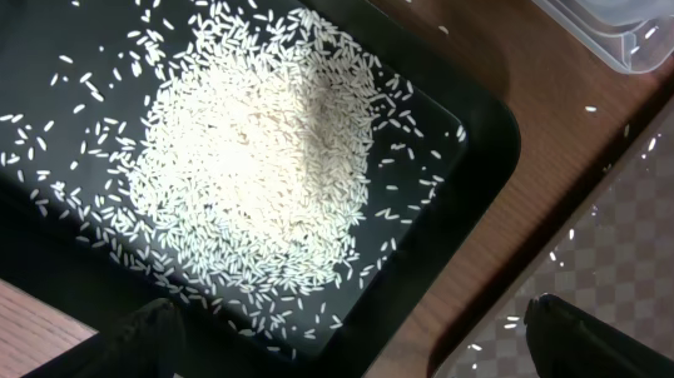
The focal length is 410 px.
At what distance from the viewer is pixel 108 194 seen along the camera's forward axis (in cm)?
21.3

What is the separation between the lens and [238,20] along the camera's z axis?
200 mm

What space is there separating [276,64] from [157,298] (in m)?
0.14

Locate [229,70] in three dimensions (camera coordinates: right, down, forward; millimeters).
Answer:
(-53, -59, 203)

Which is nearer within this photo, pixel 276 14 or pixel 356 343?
pixel 276 14

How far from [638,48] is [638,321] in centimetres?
16.3

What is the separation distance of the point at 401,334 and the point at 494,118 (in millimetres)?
134

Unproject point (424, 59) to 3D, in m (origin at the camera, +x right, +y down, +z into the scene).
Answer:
(0.043, -0.063, 0.196)

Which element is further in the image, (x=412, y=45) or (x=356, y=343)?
(x=356, y=343)

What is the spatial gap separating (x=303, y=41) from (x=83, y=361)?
170mm

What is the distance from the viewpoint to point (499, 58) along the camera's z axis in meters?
0.21

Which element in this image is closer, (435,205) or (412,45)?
(412,45)

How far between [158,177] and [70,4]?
0.09 metres

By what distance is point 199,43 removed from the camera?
0.20 m

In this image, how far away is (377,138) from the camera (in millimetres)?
214

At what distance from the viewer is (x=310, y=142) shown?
0.21 meters

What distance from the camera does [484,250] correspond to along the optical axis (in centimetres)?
23.1

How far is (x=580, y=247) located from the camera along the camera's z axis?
233mm

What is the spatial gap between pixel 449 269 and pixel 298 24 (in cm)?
15.6

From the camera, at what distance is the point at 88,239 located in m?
0.22

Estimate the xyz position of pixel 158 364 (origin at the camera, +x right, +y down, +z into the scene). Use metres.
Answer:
(-0.039, 0.038, 0.091)
